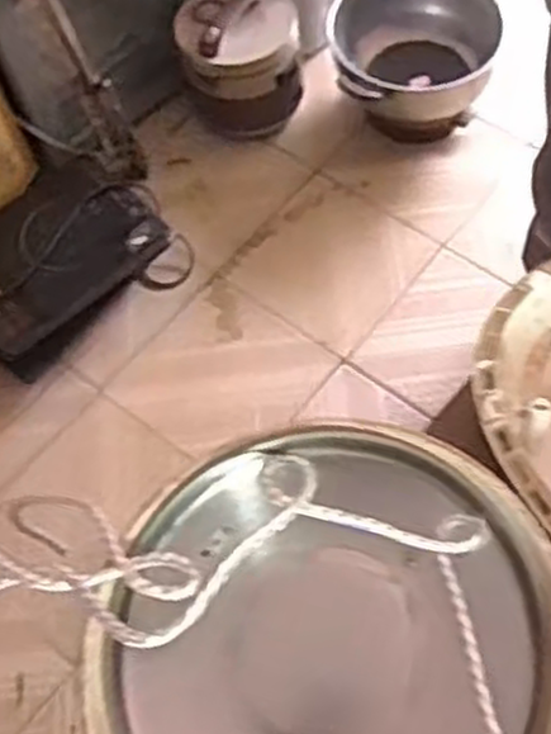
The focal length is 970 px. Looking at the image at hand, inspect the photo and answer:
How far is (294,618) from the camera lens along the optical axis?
52.2 centimetres

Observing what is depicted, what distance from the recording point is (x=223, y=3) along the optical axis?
1667 mm

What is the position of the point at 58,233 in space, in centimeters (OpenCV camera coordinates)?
(-34.7, -21.5, 159.6)

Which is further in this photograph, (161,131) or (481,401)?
(161,131)

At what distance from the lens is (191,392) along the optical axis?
1601mm

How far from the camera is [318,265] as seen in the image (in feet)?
5.564

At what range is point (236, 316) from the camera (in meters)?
1.653

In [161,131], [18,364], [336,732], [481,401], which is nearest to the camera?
[336,732]

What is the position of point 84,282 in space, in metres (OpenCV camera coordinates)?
(-0.304, -0.137, 1.585)

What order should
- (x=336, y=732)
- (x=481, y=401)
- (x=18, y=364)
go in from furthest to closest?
(x=18, y=364), (x=481, y=401), (x=336, y=732)

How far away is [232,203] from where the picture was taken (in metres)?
1.751

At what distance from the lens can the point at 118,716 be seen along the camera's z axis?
481 mm

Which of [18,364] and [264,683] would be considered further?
[18,364]

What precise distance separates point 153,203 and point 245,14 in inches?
14.21

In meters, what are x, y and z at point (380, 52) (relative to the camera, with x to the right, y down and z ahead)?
(0.194, -0.575, 1.755)

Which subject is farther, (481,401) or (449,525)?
(481,401)

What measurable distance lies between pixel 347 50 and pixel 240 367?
0.626 meters

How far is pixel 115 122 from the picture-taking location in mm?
1657

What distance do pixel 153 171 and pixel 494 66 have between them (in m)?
0.642

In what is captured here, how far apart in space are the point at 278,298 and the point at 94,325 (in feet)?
1.015

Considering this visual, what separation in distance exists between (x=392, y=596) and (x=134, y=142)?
1.378 metres

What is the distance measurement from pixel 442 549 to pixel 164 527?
5.71 inches

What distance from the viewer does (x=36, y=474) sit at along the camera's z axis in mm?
1539
